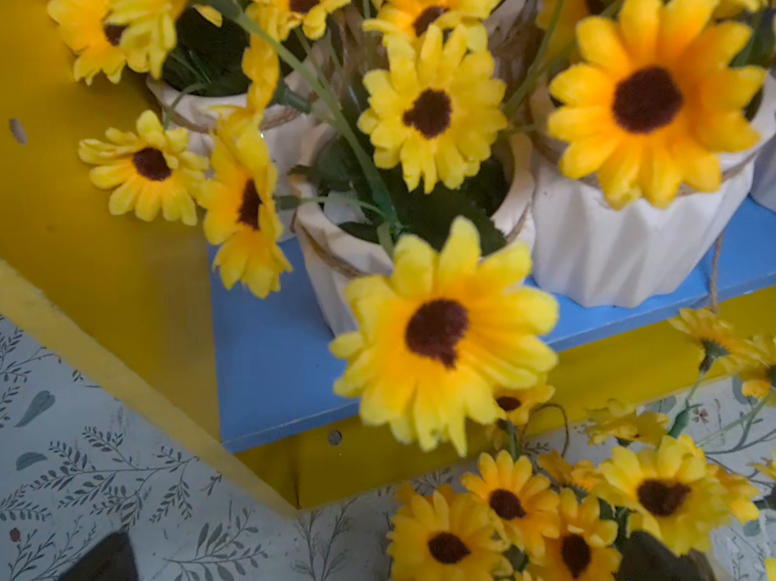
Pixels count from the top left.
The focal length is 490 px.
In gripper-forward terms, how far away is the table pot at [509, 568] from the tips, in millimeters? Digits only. 32
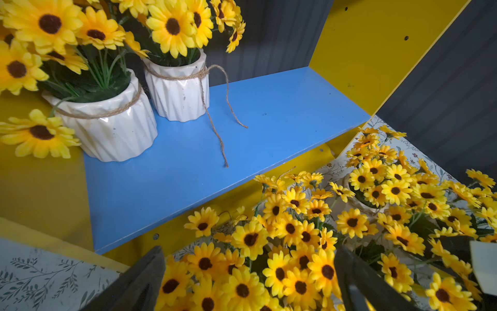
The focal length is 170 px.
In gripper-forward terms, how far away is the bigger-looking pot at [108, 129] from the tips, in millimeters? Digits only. 115
